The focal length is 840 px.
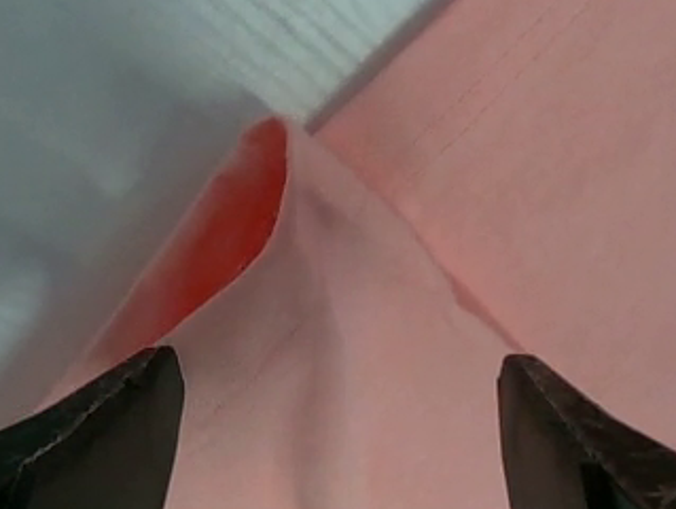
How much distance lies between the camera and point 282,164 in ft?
0.556

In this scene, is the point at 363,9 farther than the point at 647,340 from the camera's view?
No

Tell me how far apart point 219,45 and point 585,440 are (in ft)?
0.321

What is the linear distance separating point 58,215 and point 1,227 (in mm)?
10

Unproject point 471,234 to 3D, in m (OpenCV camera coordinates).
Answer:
(0.032, -0.005, 0.196)

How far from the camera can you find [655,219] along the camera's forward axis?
216 millimetres

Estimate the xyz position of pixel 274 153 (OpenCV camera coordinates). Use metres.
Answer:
(-0.012, -0.020, 0.168)

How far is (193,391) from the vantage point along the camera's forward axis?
181 mm

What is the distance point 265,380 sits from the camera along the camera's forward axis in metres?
0.186

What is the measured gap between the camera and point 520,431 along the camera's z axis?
127 mm

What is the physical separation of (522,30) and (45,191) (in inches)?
4.02

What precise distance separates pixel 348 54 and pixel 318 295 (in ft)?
0.168

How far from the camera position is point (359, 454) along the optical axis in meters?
0.214

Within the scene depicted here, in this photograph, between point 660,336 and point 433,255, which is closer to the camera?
point 433,255

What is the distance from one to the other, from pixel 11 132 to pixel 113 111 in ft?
0.059

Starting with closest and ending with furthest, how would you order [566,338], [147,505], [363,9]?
[147,505]
[363,9]
[566,338]

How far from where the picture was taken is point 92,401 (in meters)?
0.115

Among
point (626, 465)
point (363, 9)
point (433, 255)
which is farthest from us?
point (433, 255)

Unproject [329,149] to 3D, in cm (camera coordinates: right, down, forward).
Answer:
(-0.2, -2.1, 17.2)

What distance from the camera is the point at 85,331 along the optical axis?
0.171m

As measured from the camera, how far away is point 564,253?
209mm

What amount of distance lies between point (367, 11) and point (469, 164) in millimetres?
43

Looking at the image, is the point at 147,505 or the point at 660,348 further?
the point at 660,348
